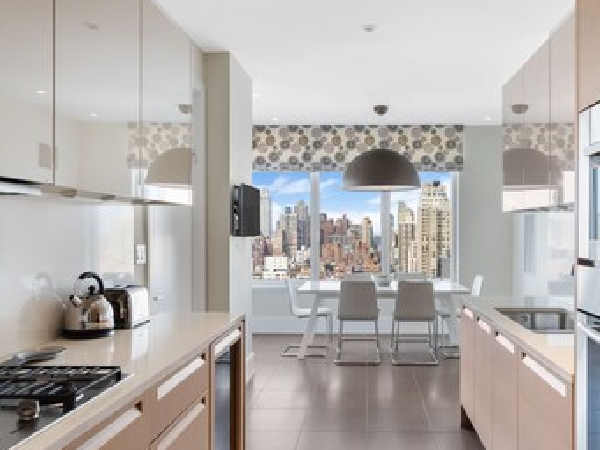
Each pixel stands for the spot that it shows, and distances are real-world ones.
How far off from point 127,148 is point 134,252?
101 cm

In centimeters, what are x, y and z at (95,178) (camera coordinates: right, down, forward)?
(-72, -16, 208)

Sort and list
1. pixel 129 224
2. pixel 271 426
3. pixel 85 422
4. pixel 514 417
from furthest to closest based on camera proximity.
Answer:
pixel 271 426, pixel 129 224, pixel 514 417, pixel 85 422

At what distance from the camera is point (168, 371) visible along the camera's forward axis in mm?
1833

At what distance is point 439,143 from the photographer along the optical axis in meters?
7.08

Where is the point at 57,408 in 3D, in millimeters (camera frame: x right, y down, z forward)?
(-568, 439, 1372)

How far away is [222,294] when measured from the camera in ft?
14.7

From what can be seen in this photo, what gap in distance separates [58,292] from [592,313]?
6.89ft

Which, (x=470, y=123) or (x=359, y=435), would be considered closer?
(x=359, y=435)

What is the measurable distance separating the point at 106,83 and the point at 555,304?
8.51 feet

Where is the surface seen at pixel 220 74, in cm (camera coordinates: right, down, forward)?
(-61, -120, 454)

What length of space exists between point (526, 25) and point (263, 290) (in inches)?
187

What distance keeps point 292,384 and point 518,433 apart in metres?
2.86

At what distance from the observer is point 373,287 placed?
17.9ft

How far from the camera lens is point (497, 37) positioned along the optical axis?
3.93m

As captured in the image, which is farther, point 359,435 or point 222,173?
point 222,173

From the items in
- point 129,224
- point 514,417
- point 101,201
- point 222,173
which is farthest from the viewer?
point 222,173

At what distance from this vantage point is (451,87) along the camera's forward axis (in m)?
5.28

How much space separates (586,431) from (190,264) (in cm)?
330

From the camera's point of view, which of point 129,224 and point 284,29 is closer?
point 129,224

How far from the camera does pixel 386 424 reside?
3700 millimetres

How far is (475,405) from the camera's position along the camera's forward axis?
314cm

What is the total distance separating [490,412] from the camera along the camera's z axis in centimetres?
272
